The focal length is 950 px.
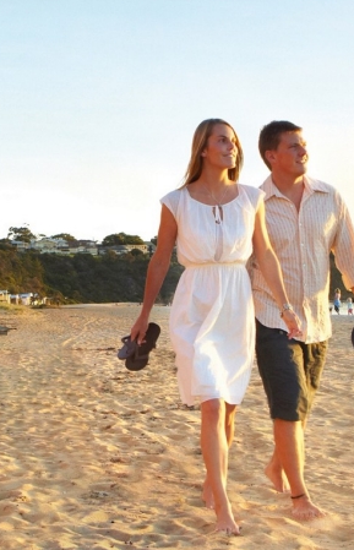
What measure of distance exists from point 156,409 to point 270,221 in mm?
4860

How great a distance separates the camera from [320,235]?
479 centimetres

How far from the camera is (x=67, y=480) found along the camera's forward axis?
19.2 feet

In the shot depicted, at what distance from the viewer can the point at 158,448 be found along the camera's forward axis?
6.97 m

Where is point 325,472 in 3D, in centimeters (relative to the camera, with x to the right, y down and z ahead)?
(95, 127, 624)

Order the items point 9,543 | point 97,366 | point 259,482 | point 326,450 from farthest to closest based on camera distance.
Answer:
point 97,366 → point 326,450 → point 259,482 → point 9,543

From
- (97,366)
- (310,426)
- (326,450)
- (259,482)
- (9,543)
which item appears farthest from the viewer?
(97,366)

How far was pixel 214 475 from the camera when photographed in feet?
14.8

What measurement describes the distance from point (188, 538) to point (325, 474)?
1.92 m

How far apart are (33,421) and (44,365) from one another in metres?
7.17

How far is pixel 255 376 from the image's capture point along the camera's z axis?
541 inches

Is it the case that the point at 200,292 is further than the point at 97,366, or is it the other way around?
the point at 97,366

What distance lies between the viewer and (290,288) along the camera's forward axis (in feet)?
15.7

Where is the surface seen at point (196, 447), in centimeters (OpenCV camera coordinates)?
(14, 127, 709)

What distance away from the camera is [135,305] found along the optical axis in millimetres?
76879

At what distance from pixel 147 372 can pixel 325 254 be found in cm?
927

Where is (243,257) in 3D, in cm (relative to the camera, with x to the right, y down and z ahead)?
(31, -8, 452)

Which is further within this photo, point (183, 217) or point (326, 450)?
point (326, 450)

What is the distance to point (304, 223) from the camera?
4.78 metres

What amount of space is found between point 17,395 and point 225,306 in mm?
6835

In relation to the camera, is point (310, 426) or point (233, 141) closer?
point (233, 141)

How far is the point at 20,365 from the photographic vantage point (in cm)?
1573

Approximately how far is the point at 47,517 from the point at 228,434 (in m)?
1.02
